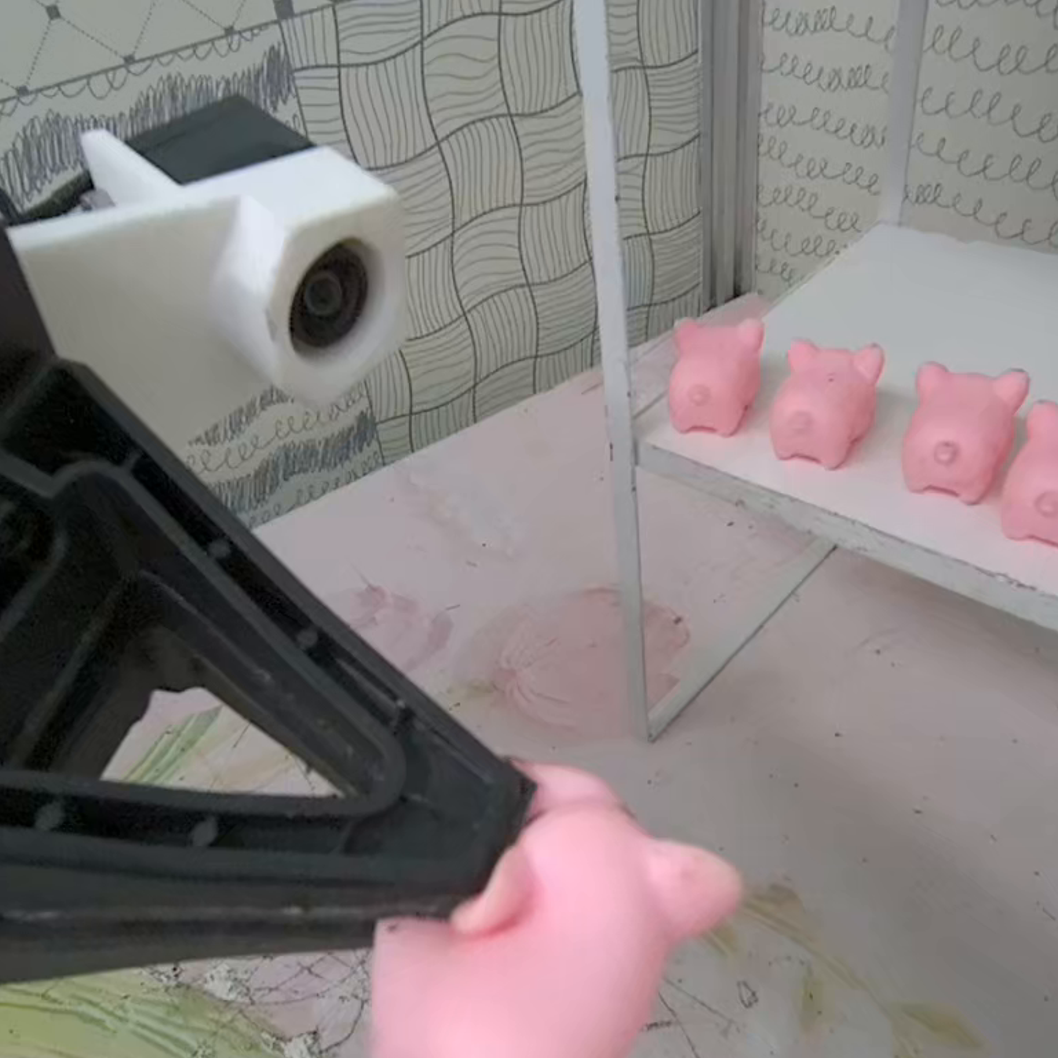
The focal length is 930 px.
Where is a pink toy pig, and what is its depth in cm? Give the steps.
Position in the image: (510, 993)
Endpoints: (405, 920), (626, 1056)
Apparent span = sqrt((626 - 405)**2 + (1056 - 920)**2) = 259 px
Actual span ~ 2.7 cm
Distance from the camera = focal length * actual span / apparent span = 930 * 2.7 / 259 = 9.7 cm
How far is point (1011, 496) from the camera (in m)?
0.269
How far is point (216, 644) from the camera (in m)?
0.123
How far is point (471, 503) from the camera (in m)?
0.621
